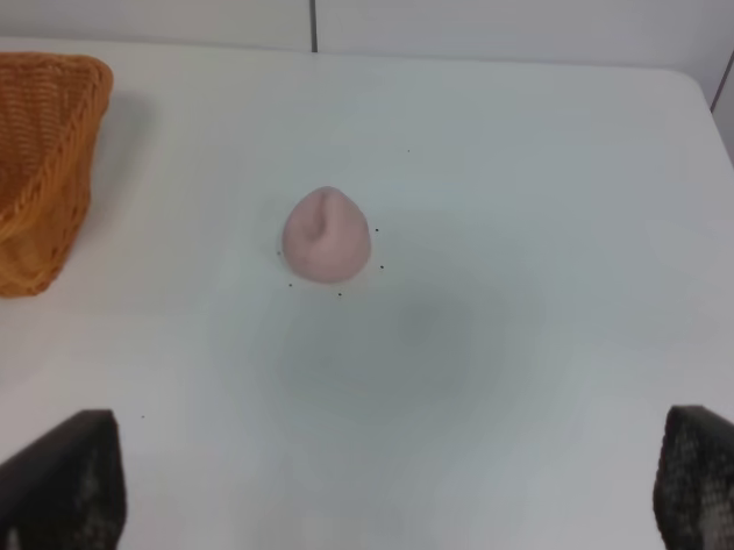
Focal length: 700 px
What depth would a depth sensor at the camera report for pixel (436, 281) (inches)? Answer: about 18.8 inches
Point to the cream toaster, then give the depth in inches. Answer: not in this picture
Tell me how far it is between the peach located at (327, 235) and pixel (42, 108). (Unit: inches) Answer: about 10.1 inches
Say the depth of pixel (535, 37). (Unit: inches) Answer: about 26.4 inches
